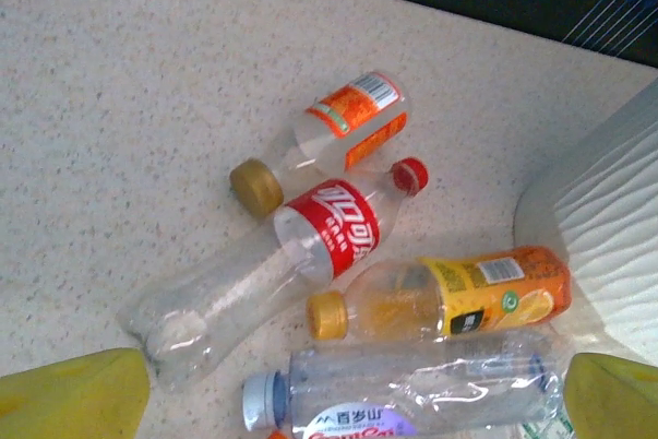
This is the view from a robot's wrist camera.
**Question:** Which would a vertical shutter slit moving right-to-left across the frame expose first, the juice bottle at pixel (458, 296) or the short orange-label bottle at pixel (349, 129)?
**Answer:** the juice bottle

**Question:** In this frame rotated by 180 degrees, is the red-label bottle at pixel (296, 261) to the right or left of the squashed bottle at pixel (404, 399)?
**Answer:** right

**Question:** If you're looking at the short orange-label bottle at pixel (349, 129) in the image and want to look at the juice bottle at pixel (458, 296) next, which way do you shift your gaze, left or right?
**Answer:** right

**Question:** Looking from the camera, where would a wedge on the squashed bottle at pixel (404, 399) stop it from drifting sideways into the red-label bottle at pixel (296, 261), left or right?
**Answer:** left

